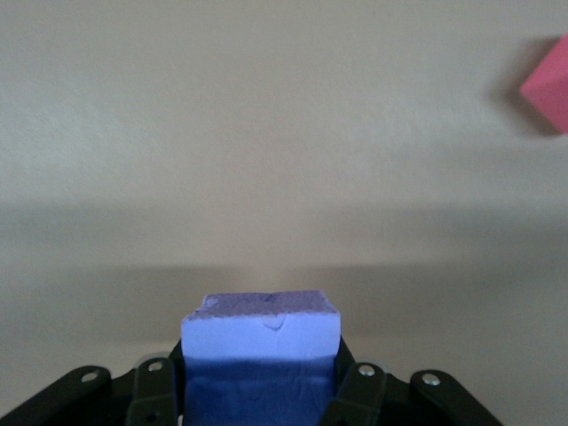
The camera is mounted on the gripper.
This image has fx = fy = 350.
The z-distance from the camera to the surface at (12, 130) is 25.9 cm.
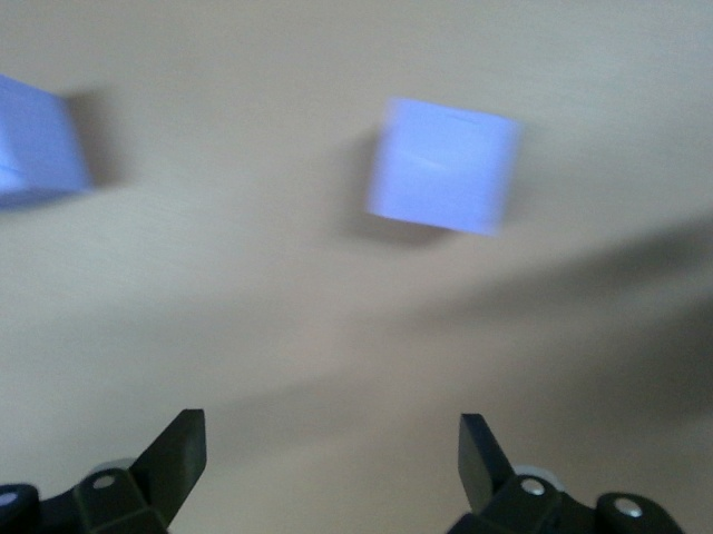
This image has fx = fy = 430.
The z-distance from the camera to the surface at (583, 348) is 29.0 cm.
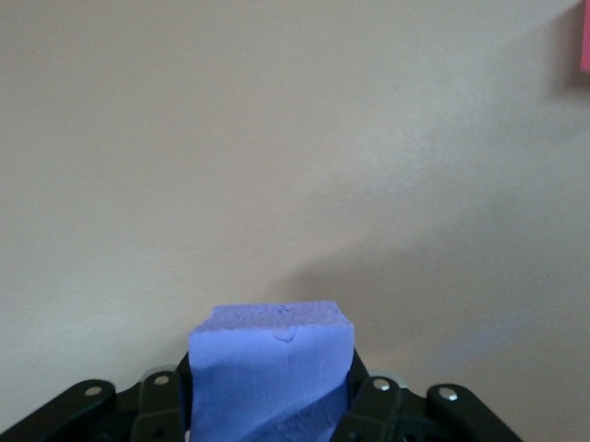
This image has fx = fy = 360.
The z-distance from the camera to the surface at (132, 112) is 24.2 cm.
